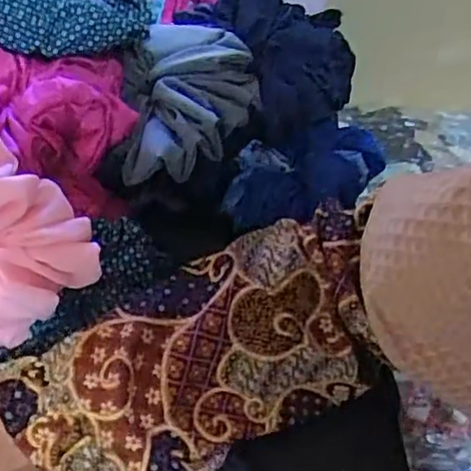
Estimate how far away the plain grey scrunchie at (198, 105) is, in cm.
41.4
